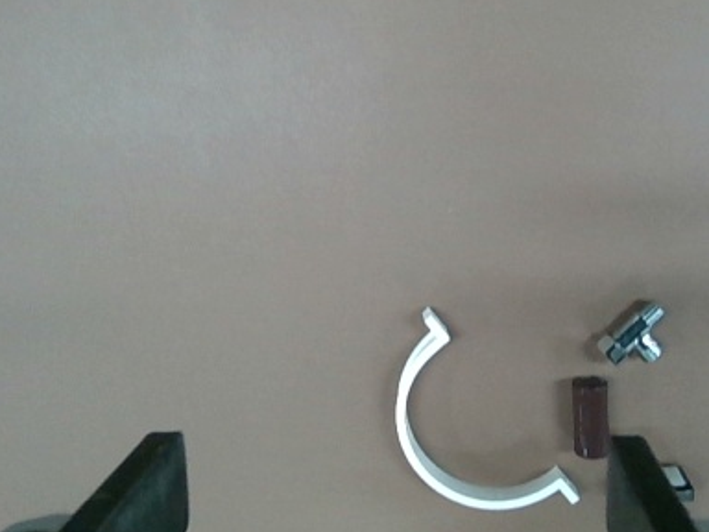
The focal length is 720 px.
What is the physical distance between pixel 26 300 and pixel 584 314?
1.512ft

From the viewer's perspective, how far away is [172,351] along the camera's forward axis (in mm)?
623

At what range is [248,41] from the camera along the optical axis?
1.867ft

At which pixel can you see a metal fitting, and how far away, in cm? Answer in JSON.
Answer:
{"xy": [636, 335], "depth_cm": 55.7}

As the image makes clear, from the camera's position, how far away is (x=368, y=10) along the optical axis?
554 mm

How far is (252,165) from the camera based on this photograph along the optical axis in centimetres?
58.7

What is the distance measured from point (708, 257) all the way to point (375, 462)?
32.6 centimetres

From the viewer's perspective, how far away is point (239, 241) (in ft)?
1.967

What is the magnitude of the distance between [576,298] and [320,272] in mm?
212

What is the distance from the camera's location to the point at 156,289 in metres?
0.615

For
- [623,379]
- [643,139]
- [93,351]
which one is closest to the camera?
[643,139]

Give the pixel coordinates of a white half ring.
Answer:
(429, 468)

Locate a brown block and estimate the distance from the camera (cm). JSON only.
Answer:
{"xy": [588, 416], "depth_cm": 56.9}

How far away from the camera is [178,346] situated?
2.039 feet

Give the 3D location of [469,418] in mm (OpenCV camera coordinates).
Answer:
(98, 127, 605)

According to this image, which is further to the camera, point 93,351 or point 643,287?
point 93,351

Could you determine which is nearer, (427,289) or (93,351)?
(427,289)

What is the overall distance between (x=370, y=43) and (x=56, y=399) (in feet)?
1.298

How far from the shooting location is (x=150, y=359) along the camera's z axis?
62.6 centimetres

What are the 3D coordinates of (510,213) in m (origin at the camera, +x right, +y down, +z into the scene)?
(0.127, -0.043, 0.570)
